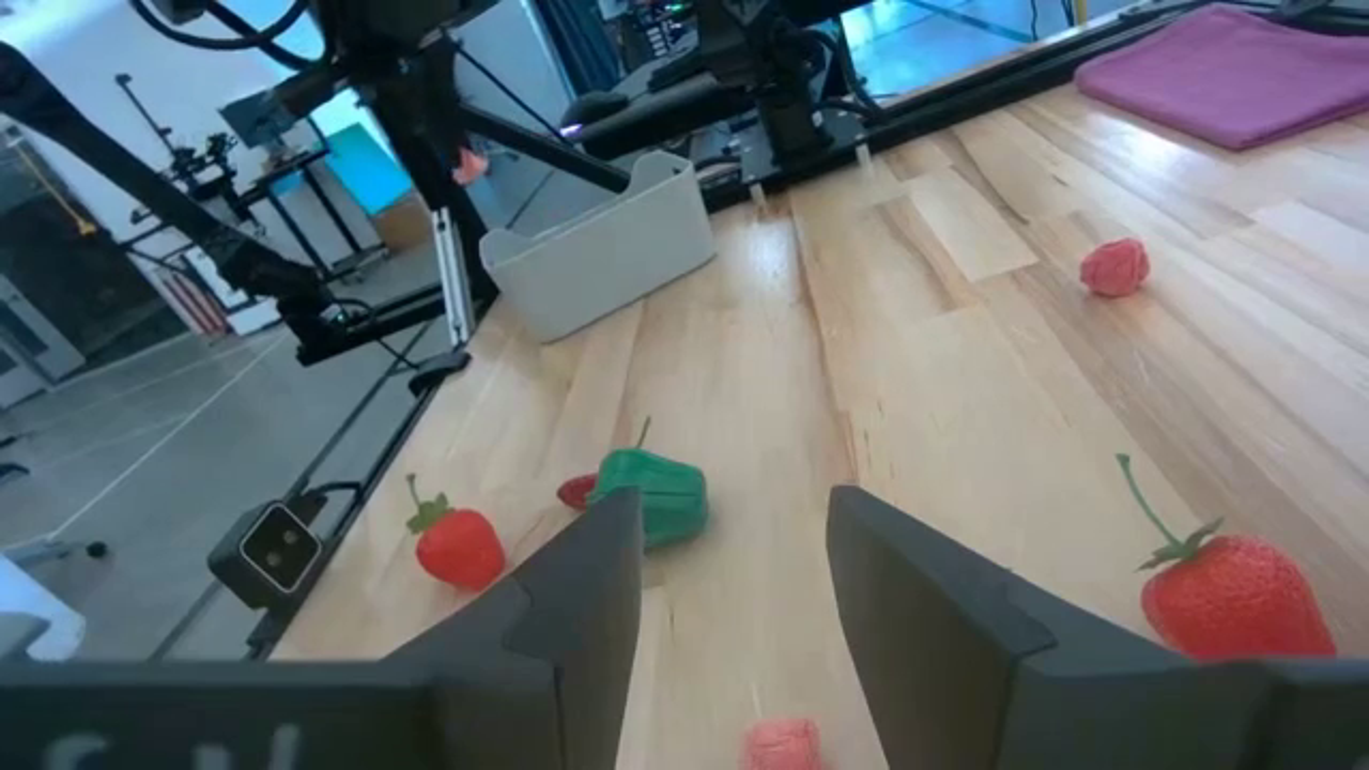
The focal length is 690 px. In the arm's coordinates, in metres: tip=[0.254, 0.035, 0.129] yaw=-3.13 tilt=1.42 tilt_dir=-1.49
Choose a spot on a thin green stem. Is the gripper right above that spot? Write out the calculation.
Thin green stem: pixel (1124, 458)
Going straight down, the gripper lands: below the image
Gap right in the image: about 0.115 m
Gap up in the image: about 0.136 m
Image right, in the arm's axes = (cos(yaw), sin(yaw)) = (cos(-3.13), sin(-3.13)) = (-1.000, -0.012)
Image up, in the arm's axes = (-sin(yaw), cos(yaw)) = (0.012, -1.000)
Move = gap right * image right + gap up * image up = 0.115 * (-1.000, -0.012) + 0.136 * (0.012, -1.000) = (-0.113, -0.137) m
Goal = tip + move = (0.254, 0.035) + (-0.113, -0.137) = (0.141, -0.102) m
Distance to move = sqrt((-0.113)^2 + (-0.137)^2) = 0.178 m
Lined up (within 0.02 m)? 0.178 >= 0.02, so no
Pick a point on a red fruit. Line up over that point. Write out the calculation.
Red fruit: pixel (572, 493)
Going straight down, the gripper lands: below the image
Gap right in the image: about -0.131 m
Gap up in the image: about 0.215 m
Image right, in the arm's axes = (cos(yaw), sin(yaw)) = (cos(-3.13), sin(-3.13)) = (-1.000, -0.012)
Image up, in the arm's axes = (-sin(yaw), cos(yaw)) = (0.012, -1.000)
Move = gap right * image right + gap up * image up = -0.131 * (-1.000, -0.012) + 0.215 * (0.012, -1.000) = (0.134, -0.213) m
Goal = tip + move = (0.254, 0.035) + (0.134, -0.213) = (0.388, -0.178) m
Distance to move = sqrt(0.134^2 + (-0.213)^2) = 0.252 m
Already lined up (within 0.02 m)? 0.252 >= 0.02, so no
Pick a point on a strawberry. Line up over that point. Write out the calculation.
Strawberry: pixel (458, 542)
Going straight down, the gripper lands: below the image
Gap right in the image: about -0.183 m
Gap up in the image: about 0.182 m
Image right, in the arm's axes = (cos(yaw), sin(yaw)) = (cos(-3.13), sin(-3.13)) = (-1.000, -0.012)
Image up, in the arm's axes = (-sin(yaw), cos(yaw)) = (0.012, -1.000)
Move = gap right * image right + gap up * image up = -0.183 * (-1.000, -0.012) + 0.182 * (0.012, -1.000) = (0.185, -0.180) m
Goal = tip + move = (0.254, 0.035) + (0.185, -0.180) = (0.439, -0.145) m
Distance to move = sqrt(0.185^2 + (-0.180)^2) = 0.258 m
Already lined up (within 0.02 m)? 0.258 >= 0.02, so no
